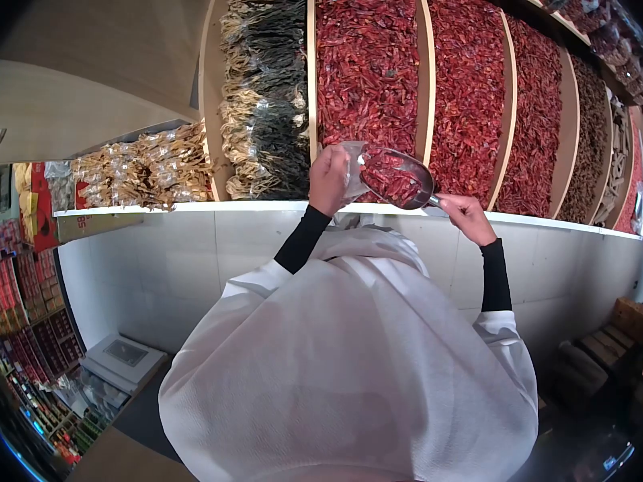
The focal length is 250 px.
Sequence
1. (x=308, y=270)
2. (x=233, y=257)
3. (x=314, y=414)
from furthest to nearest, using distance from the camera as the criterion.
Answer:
(x=233, y=257) > (x=308, y=270) > (x=314, y=414)

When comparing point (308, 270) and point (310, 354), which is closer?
point (310, 354)

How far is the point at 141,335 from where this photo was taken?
1851mm

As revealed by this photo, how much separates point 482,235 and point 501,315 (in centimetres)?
15.7

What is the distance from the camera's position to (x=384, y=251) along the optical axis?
0.523 meters

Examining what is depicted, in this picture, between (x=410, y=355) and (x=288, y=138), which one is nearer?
(x=410, y=355)

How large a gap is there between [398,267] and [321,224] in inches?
6.04

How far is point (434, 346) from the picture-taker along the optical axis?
0.812ft

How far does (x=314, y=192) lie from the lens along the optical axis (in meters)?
0.400

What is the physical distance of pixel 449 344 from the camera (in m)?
0.272

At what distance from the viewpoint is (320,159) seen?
396 millimetres

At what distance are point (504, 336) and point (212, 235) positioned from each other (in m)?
1.661

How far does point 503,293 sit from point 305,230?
39.4 centimetres

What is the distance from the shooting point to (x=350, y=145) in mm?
419

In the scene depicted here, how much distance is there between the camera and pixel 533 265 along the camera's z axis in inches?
63.10

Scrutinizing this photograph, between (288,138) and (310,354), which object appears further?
(288,138)

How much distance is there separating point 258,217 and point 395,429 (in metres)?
1.659

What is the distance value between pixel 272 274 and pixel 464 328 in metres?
0.316

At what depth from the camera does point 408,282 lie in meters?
0.392

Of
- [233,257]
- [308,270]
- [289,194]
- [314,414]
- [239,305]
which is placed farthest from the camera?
[233,257]

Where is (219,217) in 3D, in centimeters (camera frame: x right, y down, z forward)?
(-68.0, -15.9, 154.9)

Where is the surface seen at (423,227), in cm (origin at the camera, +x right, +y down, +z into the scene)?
(65.6, -9.0, 150.3)

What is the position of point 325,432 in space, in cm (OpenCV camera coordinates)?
(0.3, 14.9, 15.1)
